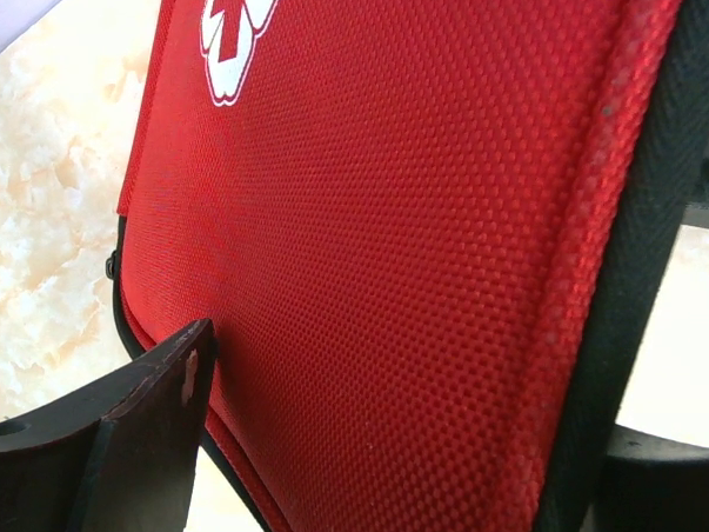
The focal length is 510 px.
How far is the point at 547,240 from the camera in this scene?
0.068 m

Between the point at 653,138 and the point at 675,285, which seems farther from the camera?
the point at 675,285

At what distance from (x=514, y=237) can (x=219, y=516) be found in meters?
0.337

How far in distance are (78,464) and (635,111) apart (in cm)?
8.2

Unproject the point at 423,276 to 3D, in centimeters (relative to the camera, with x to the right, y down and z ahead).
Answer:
(1.1, 0.2, 8.4)

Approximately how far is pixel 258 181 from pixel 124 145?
9.04 inches

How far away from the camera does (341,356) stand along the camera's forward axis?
9.9 cm

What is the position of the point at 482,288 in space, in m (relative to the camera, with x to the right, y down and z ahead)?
(0.018, 0.003, 0.075)

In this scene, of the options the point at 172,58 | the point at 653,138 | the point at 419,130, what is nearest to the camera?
the point at 653,138

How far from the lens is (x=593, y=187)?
6.5 cm

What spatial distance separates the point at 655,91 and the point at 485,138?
0.022m

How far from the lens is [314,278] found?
0.108 m

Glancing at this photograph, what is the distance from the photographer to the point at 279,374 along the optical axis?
11.5 centimetres

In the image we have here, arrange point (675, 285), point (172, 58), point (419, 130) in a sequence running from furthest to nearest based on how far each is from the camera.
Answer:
1. point (675, 285)
2. point (172, 58)
3. point (419, 130)

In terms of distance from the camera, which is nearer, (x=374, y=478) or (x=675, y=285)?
(x=374, y=478)

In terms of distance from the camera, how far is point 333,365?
100mm

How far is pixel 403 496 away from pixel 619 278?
48 mm

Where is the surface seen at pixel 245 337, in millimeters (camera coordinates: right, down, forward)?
(-28, 18, 129)

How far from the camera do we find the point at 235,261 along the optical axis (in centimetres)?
13.8

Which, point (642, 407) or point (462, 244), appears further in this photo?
point (642, 407)

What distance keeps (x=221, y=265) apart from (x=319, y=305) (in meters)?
0.050

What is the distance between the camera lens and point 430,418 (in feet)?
0.267

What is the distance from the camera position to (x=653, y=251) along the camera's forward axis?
0.212ft
